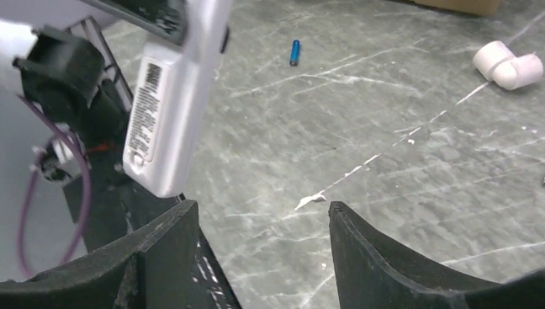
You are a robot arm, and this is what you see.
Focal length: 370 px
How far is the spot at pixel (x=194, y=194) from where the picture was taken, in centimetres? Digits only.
43.8
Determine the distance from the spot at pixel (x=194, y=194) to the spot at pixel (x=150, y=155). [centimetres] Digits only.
23.8
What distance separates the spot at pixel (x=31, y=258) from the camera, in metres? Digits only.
0.430
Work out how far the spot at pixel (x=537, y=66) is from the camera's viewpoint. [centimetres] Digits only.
40.4
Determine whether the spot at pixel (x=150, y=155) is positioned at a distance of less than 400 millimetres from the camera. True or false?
True
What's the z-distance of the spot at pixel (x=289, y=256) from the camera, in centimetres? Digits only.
37.5
